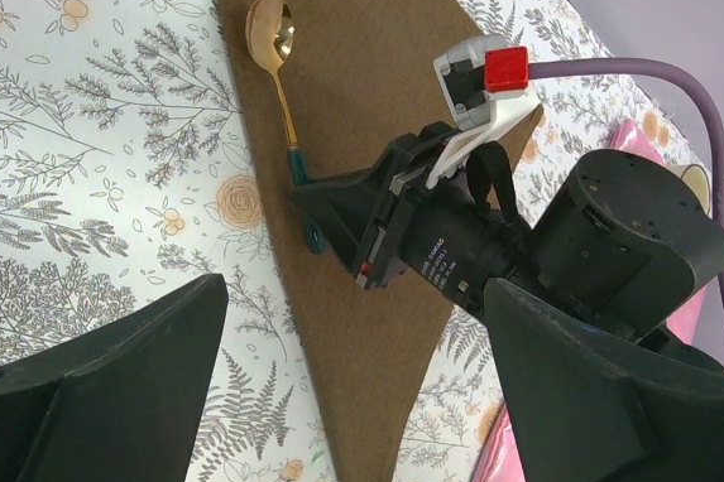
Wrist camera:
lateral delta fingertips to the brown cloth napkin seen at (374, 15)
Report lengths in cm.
1.3 cm right
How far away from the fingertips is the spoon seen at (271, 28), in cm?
24.5 cm
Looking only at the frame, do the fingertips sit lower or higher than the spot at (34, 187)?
lower
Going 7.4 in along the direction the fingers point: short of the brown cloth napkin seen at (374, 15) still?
yes
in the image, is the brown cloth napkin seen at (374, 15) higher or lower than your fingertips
higher
